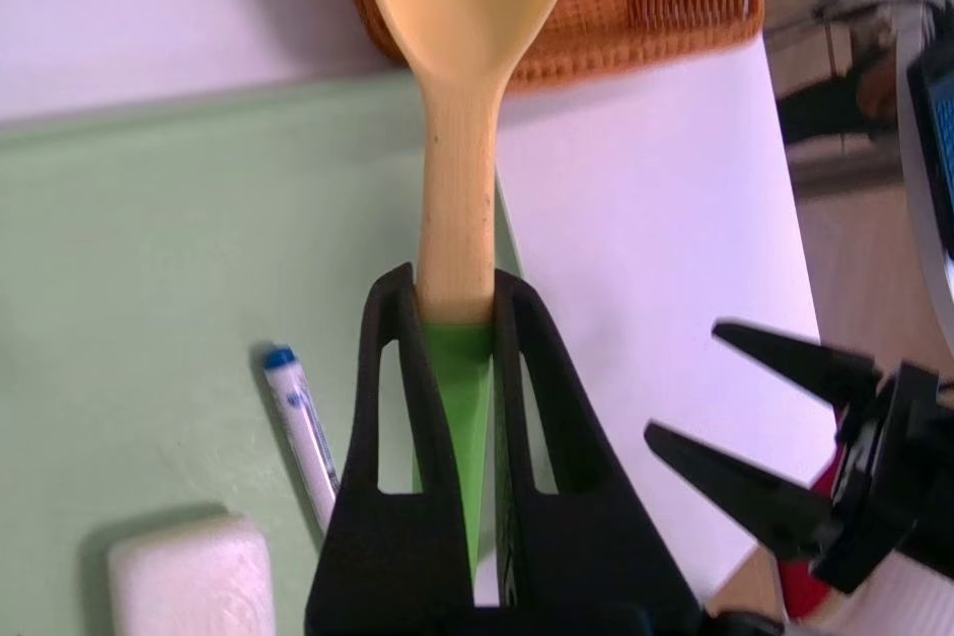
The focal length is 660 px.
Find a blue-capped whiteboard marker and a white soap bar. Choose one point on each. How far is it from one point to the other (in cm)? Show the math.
Blue-capped whiteboard marker: pixel (285, 377), depth: about 29.8 cm
White soap bar: pixel (191, 570), depth: about 25.8 cm
Offset in the image plane: about 7.8 cm
Depth offset = 29.8 - 25.8 = 4.0 cm
Total distance = sqrt(offset in the image plane^2 + depth offset^2) = sqrt(7.8^2 + 4.0^2) = 8.8 cm
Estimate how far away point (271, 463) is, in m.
0.31
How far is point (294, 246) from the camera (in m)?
0.32
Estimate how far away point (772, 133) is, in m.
0.62
